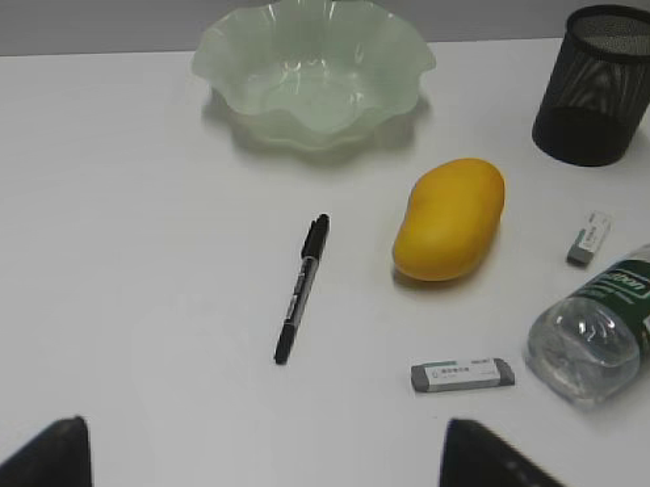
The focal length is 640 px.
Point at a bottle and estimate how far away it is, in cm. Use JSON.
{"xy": [591, 341], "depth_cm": 38.0}
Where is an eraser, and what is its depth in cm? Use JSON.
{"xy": [477, 373], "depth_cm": 41.8}
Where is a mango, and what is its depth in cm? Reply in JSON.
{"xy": [456, 202], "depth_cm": 44.6}
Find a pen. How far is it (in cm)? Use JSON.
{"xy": [314, 246], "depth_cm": 49.4}
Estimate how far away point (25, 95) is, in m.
0.653
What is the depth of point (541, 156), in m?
0.595
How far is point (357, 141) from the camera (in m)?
0.608
